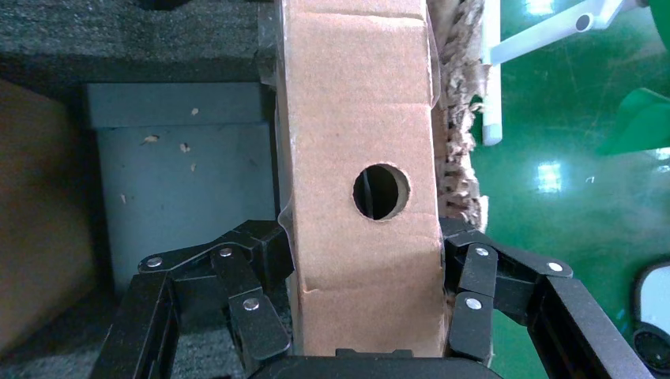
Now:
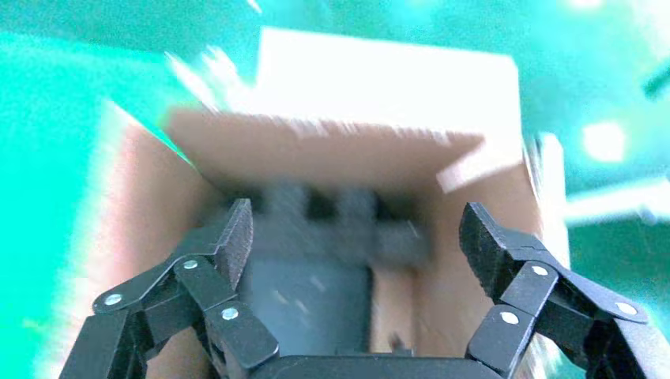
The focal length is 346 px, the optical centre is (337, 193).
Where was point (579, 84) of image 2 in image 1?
out of view
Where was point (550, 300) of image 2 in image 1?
on the gripper
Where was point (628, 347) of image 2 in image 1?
on the gripper
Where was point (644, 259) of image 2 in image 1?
[537, 59]
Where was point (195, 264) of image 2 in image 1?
on the gripper
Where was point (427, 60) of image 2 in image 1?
out of view
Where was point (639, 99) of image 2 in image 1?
out of view
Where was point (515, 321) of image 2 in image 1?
on the gripper
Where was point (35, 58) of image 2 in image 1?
out of view
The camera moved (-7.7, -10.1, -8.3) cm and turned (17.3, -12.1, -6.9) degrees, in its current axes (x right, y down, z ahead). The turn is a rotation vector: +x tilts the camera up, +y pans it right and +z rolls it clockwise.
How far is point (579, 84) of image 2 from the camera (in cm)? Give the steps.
In image 1: out of view, so can't triangulate
Estimated depth ≈ 52.1 cm
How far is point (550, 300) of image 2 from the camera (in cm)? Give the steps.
In image 1: it moves with the camera, so can't triangulate
Estimated depth ≈ 9.7 cm
